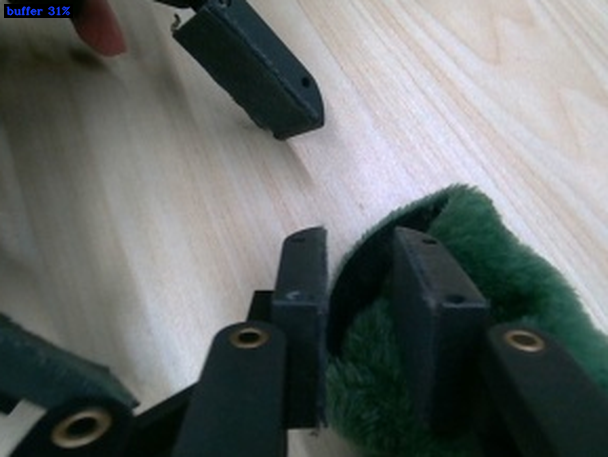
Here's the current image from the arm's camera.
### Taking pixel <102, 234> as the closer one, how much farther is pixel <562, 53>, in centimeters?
2.3 cm

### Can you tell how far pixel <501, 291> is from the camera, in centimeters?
8.1 cm

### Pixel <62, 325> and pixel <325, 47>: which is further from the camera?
pixel <325, 47>

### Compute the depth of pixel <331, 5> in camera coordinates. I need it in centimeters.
16.3 cm

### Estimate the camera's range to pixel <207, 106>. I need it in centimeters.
14.6 cm

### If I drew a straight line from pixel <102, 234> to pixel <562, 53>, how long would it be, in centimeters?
15.7 cm

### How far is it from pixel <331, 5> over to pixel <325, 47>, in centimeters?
2.0 cm

